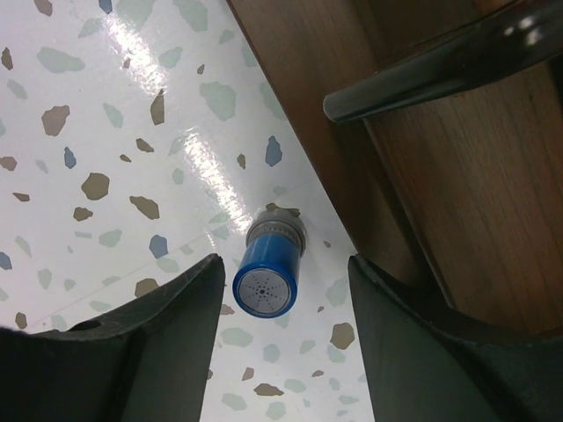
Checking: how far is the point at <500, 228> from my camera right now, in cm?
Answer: The depth is 10 cm.
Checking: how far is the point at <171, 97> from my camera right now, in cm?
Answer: The depth is 18 cm.
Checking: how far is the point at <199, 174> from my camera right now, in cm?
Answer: The depth is 19 cm.
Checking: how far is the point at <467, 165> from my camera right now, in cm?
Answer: The depth is 10 cm.
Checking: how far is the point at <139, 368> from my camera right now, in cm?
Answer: The depth is 6 cm.
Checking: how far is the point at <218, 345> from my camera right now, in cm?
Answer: The depth is 23 cm.
